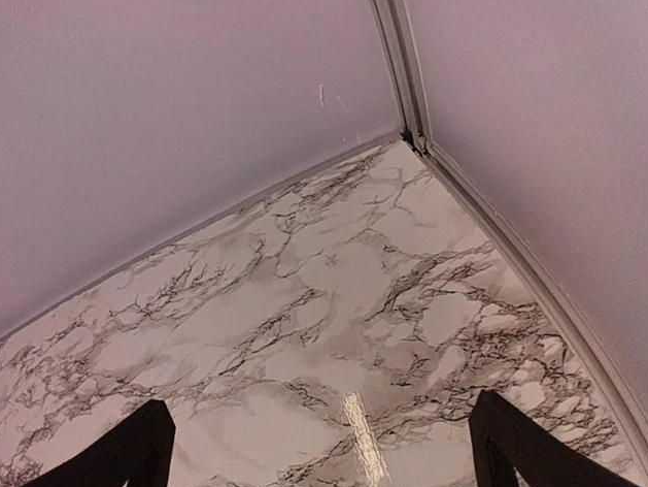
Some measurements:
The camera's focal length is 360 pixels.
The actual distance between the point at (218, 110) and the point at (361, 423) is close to 0.378 m.
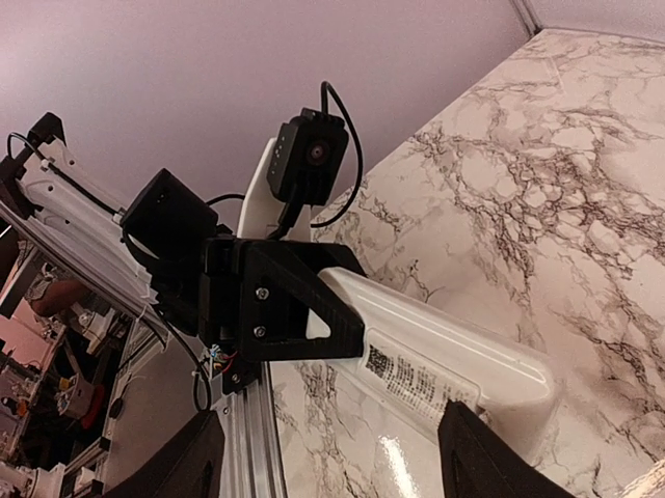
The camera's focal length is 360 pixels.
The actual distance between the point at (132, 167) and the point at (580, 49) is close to 0.775 m.
